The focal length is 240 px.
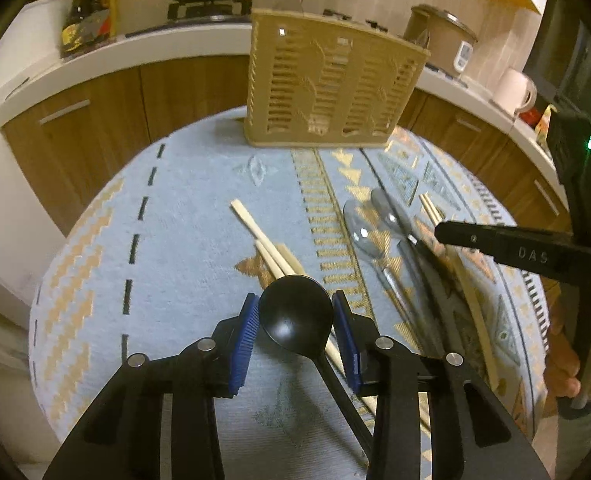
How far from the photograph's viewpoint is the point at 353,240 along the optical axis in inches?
7.55

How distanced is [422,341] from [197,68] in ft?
1.51

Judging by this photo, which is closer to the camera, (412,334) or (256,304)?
(256,304)

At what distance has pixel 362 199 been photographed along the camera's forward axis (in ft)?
0.72

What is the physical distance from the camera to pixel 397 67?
182 mm

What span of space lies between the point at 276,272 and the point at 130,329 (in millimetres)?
111

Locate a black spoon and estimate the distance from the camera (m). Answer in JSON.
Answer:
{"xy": [295, 317], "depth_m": 0.112}

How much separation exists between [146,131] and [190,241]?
35.1 centimetres

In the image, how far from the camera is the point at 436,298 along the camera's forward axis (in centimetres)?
17.3

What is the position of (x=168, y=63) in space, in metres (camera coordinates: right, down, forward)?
(-0.206, -0.284, 0.266)

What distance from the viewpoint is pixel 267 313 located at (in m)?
0.11

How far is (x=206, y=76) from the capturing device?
12.21 inches

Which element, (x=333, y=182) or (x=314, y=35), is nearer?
(x=314, y=35)

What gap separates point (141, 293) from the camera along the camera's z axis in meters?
0.14

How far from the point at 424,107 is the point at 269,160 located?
46.9 centimetres

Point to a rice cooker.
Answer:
(445, 37)

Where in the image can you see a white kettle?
[516,90]

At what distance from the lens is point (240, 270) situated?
0.532 ft

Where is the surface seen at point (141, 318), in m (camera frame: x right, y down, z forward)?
(-0.102, 0.052, 0.129)

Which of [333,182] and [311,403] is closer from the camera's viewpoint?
[311,403]
